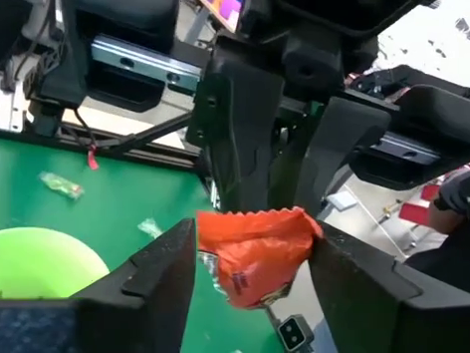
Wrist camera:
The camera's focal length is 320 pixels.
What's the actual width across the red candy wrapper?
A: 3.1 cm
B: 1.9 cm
A

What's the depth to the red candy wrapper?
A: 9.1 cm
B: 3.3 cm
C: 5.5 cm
A

